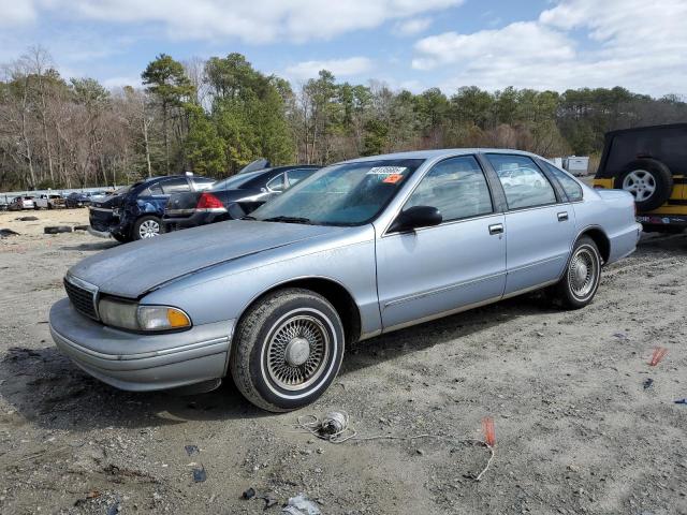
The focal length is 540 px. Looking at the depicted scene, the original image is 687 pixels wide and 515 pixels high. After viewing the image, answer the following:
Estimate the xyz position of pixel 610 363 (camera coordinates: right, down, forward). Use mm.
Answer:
(1884, 747, 3824)

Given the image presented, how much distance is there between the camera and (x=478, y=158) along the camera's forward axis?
4.41 m

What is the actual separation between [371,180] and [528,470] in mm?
2249

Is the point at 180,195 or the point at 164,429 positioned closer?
the point at 164,429

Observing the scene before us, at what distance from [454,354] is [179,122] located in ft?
261

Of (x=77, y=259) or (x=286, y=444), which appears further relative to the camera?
(x=77, y=259)

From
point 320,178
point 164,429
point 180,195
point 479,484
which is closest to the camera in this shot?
point 479,484

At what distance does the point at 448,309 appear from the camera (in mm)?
3959

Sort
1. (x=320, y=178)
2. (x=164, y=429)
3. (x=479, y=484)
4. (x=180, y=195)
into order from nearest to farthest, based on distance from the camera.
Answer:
(x=479, y=484) → (x=164, y=429) → (x=320, y=178) → (x=180, y=195)

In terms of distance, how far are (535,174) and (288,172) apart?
4.94 m

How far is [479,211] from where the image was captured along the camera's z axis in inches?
164

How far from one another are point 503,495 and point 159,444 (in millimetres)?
1751

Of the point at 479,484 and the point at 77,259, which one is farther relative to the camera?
the point at 77,259

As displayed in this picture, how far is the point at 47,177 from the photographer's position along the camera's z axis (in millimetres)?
66812

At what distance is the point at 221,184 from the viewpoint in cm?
905

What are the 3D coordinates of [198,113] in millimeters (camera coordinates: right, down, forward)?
(-19260, -19118, 71688)

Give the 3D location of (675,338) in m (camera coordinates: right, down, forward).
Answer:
(2.62, 0.64, 4.27)

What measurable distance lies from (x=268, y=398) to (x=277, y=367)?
18 centimetres

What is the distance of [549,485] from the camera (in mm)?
2426

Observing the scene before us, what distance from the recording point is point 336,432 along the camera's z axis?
293cm

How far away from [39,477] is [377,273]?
2.12 meters

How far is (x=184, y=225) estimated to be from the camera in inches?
321

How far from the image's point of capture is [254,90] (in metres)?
78.5
